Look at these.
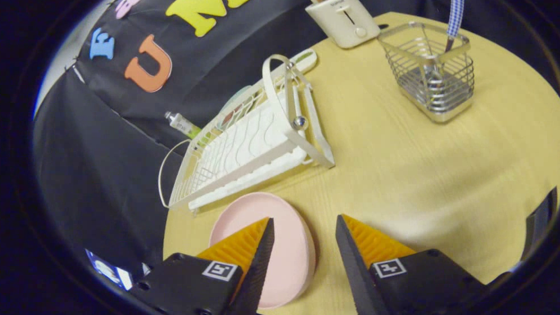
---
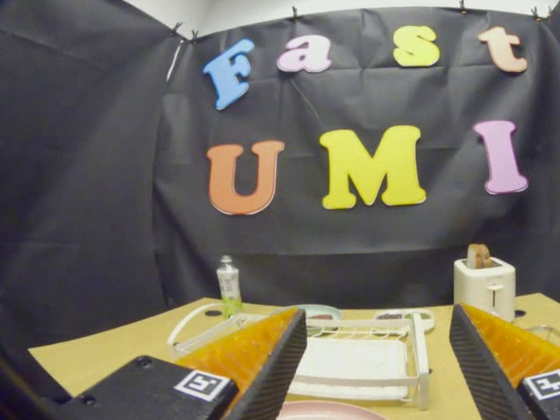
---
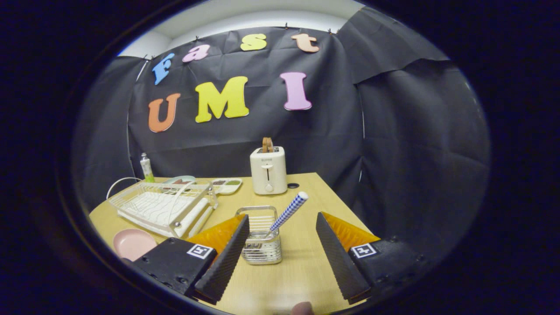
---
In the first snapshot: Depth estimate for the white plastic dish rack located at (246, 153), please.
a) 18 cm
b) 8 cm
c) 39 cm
c
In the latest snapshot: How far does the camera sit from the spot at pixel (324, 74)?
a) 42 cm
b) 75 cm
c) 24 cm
b
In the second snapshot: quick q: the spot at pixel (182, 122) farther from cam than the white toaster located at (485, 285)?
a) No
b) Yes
b
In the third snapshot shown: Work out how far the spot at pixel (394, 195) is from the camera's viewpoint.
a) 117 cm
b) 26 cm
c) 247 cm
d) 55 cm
d
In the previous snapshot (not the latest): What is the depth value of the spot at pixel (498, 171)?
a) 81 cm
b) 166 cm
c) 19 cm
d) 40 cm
a
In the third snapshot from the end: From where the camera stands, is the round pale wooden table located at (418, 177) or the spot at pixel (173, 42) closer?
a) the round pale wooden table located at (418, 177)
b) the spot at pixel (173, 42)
a
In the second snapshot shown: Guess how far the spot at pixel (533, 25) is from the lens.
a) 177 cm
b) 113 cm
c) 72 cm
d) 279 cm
c
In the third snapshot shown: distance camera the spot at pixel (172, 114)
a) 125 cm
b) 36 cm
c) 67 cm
c
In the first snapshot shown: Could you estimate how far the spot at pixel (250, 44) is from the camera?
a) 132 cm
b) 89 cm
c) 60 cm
c
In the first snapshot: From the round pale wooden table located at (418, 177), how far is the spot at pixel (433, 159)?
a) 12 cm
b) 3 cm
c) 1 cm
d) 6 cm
b
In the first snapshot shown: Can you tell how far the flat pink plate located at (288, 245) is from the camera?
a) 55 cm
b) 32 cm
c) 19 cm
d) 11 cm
c
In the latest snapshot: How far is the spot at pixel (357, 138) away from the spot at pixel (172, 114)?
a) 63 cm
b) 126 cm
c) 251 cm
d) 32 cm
b
